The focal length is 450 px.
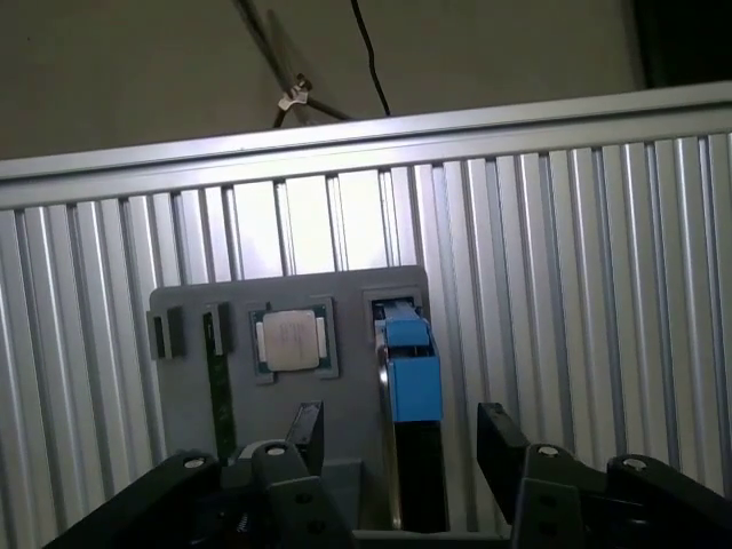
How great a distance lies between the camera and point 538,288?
1.086ft

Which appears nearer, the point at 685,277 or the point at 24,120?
the point at 685,277

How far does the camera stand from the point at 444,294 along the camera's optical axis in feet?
1.086

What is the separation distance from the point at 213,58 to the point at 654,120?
3.268ft

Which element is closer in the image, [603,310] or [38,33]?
[603,310]

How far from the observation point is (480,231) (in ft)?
1.079

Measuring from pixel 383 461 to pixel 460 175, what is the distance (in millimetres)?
215

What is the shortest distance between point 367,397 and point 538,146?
21.9 centimetres

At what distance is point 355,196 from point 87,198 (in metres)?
0.195

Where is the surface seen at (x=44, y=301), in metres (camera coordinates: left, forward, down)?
(0.239, 0.331, 0.016)

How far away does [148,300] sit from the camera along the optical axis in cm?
32.8

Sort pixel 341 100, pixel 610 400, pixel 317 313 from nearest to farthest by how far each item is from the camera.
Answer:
pixel 317 313 → pixel 610 400 → pixel 341 100

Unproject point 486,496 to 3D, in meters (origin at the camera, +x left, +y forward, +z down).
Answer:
(-0.090, 0.339, 0.164)

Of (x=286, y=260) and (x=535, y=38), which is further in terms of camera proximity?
(x=535, y=38)

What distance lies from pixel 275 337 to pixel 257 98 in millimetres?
871

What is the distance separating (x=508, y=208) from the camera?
0.329m

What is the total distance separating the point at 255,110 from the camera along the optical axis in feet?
3.373

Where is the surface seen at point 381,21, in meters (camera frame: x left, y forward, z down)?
(-0.033, 1.035, -0.597)

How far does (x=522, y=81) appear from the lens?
3.386ft

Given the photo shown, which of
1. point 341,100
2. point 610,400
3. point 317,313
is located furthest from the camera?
point 341,100

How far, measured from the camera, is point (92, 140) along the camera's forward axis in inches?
41.12

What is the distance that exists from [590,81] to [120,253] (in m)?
1.080

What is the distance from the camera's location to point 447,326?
13.09 inches
